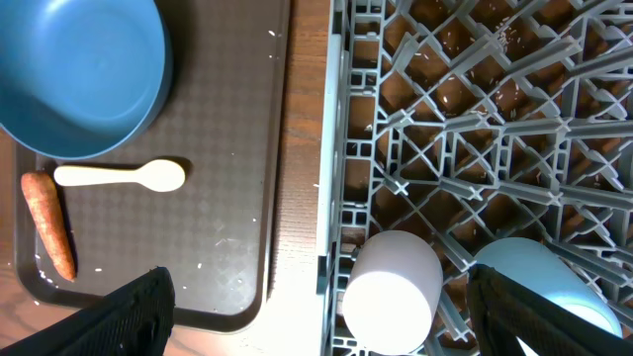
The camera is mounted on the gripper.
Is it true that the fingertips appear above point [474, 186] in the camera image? no
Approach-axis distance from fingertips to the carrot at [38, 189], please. 232 mm
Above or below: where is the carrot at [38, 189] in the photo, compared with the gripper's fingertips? above
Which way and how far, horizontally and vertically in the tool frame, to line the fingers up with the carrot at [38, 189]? 298 mm to the left / 84 mm down
